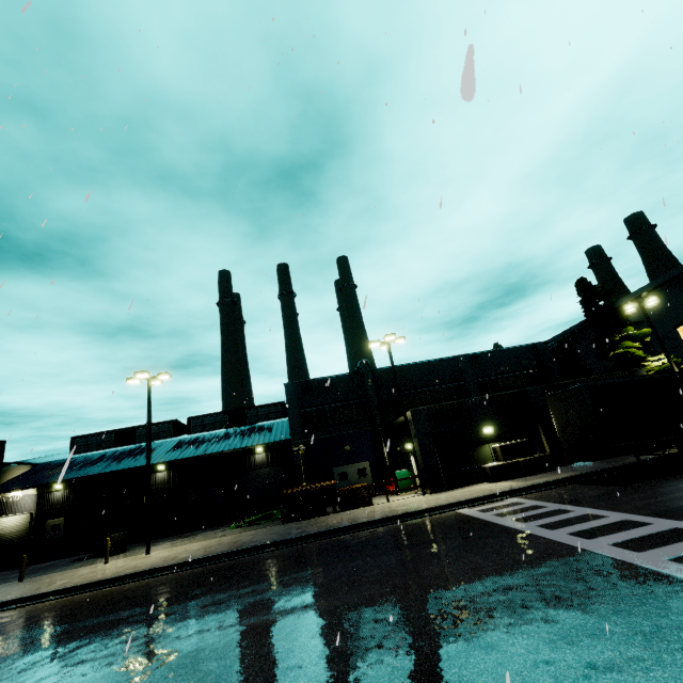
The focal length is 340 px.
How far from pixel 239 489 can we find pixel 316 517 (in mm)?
16890

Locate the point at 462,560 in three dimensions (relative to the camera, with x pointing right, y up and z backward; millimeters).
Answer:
(3090, -5594, -8711)

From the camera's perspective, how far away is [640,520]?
9133 millimetres

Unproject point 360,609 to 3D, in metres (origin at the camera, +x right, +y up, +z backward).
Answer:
(0.38, -5.51, -7.01)

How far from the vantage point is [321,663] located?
5.36 m

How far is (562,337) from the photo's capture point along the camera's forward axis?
55.2 metres

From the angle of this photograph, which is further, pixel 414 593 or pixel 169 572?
pixel 169 572

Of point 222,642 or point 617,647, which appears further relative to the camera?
point 222,642

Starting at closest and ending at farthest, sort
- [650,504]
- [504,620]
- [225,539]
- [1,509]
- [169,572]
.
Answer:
[504,620] → [650,504] → [169,572] → [225,539] → [1,509]

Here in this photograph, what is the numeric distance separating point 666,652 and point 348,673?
4066 millimetres

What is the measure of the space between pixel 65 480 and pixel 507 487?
105 ft

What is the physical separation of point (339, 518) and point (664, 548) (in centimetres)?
1363

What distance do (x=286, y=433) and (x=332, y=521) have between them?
14480 millimetres

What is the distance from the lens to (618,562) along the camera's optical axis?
6.84 meters

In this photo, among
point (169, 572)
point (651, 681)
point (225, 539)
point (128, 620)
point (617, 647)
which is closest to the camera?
point (651, 681)

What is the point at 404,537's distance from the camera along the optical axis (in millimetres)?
12281

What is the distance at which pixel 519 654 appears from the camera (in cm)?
464

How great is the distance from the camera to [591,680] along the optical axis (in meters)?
3.94

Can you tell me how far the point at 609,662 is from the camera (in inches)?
164

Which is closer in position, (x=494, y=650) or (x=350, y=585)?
(x=494, y=650)

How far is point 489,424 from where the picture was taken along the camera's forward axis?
21.8 metres

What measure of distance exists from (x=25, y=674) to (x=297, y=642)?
598 cm

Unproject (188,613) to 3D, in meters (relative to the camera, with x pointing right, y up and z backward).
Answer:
(-3.96, -7.01, -8.82)
